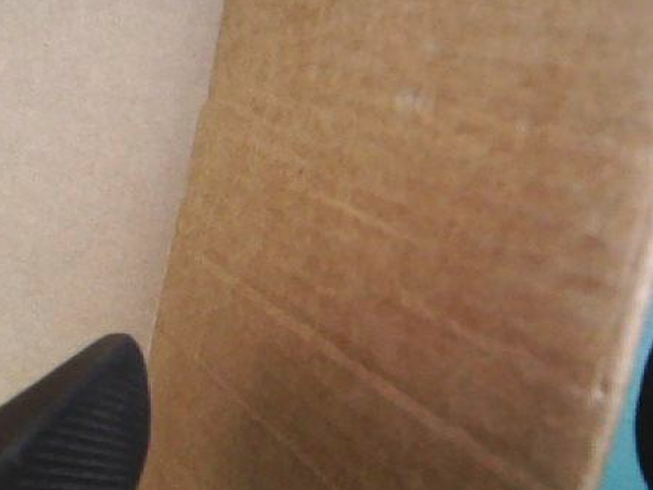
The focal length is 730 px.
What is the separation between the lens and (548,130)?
8.0cm

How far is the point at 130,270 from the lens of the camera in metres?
0.19

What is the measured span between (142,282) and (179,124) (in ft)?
0.14

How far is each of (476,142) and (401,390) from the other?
0.113 feet

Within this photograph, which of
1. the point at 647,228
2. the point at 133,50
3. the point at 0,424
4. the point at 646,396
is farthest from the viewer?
the point at 133,50

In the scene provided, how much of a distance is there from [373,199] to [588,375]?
42 millimetres

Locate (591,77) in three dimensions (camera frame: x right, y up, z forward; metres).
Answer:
(0.028, 0.018, 0.075)

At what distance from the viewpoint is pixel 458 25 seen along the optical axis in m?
0.09

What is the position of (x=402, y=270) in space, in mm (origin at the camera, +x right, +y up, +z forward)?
(10, -4, 99)

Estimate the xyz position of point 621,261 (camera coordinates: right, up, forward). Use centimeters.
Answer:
(2.9, -0.2, 7.2)

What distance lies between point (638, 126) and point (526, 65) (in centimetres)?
1.7

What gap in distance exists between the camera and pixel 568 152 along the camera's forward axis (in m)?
0.08

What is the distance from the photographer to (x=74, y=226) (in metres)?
0.19

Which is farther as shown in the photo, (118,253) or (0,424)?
(118,253)

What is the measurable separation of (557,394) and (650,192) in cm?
2.4

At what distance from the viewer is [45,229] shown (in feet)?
0.63

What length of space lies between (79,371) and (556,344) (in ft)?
0.22

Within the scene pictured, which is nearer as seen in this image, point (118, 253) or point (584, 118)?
point (584, 118)

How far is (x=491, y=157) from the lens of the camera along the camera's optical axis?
87 mm

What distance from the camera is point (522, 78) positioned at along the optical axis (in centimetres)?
8.3

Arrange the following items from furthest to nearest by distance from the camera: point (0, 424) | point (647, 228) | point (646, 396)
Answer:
point (646, 396)
point (0, 424)
point (647, 228)

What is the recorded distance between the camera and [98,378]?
10.7cm

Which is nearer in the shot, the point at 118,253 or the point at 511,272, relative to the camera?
the point at 511,272
